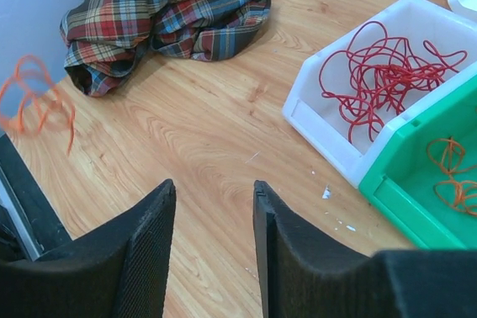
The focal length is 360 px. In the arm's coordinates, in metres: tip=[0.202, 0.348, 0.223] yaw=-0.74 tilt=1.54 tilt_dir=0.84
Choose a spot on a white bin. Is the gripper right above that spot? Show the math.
White bin: at (417, 20)
Going straight down, the gripper lands at: (289, 312)
Offset right in the image ≈ 0.169 m
Offset up in the image ≈ 0.256 m
Image right, in the arm's axes = (cos(yaw), sin(yaw)) = (cos(-0.74), sin(-0.74)) = (0.738, -0.674)
Image up, in the arm's axes = (-sin(yaw), cos(yaw)) = (0.674, 0.738)
Move = offset right * image right + offset up * image up = 0.169 * (0.738, -0.674) + 0.256 * (0.674, 0.738) = (0.297, 0.075) m
New position = tip + move = (0.202, 0.348) + (0.297, 0.075) = (0.499, 0.423) m
Length of the move = sqrt(0.297^2 + 0.075^2) = 0.306 m
Lined up (within 0.02 m)? 0.306 >= 0.02, so no
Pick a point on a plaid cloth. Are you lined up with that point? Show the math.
Plaid cloth: at (169, 3)
Going straight down, the gripper lands at: (289, 312)
Offset right in the image ≈ -0.124 m
Offset up in the image ≈ 0.406 m
Image right, in the arm's axes = (cos(yaw), sin(yaw)) = (cos(-0.74), sin(-0.74)) = (0.738, -0.674)
Image up, in the arm's axes = (-sin(yaw), cos(yaw)) = (0.674, 0.738)
Move = offset right * image right + offset up * image up = -0.124 * (0.738, -0.674) + 0.406 * (0.674, 0.738) = (0.182, 0.383) m
New position = tip + move = (0.202, 0.348) + (0.182, 0.383) = (0.384, 0.731) m
Length of the move = sqrt(0.182^2 + 0.383^2) = 0.424 m
Lined up (within 0.02 m)? 0.424 >= 0.02, so no
